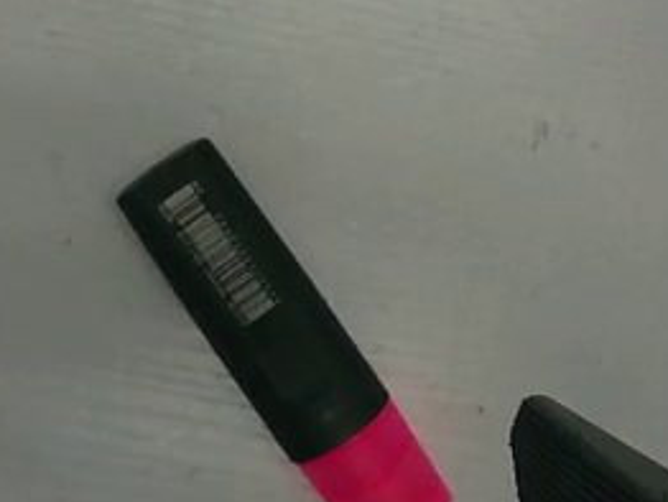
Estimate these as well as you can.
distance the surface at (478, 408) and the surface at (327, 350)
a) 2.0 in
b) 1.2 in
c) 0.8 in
a
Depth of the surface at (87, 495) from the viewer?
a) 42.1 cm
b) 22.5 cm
b
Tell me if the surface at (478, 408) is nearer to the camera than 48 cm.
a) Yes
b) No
a
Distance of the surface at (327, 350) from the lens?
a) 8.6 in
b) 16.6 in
a
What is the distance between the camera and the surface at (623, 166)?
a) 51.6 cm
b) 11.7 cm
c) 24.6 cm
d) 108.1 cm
c
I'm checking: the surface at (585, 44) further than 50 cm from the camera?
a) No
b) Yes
a
